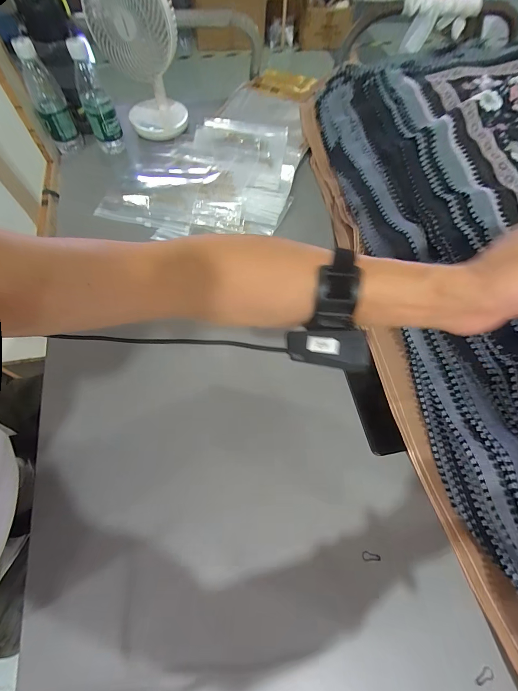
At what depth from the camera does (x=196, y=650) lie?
1.026ft

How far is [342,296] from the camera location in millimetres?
243

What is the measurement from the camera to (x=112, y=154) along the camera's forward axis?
66.9 centimetres

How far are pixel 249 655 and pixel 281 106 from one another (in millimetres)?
1045

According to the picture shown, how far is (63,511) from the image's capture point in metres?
0.37

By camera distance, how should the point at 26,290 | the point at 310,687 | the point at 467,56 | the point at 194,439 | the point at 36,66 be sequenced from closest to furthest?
the point at 26,290
the point at 310,687
the point at 194,439
the point at 36,66
the point at 467,56

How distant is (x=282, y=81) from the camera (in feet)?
2.45

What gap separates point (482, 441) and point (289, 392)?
0.23 metres

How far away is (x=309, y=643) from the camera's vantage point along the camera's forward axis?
0.32m

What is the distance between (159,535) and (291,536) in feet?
0.55

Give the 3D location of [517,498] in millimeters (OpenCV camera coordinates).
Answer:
(270, 161, 309)

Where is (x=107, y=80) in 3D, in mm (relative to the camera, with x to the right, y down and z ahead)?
(-319, -553, 623)

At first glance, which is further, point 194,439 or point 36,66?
point 36,66

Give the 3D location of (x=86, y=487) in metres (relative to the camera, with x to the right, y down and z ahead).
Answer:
(-0.236, 0.194, 0.389)

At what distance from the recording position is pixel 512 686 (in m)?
0.31

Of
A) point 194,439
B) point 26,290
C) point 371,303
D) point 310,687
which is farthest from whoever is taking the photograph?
point 194,439

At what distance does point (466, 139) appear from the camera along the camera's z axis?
1.561 feet

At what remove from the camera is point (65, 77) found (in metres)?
0.58

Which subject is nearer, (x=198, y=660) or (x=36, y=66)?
(x=198, y=660)

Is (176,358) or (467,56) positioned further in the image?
(467,56)

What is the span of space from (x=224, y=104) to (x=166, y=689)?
1.06 metres

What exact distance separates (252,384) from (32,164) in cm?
71.3

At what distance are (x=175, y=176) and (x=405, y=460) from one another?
64.8 cm
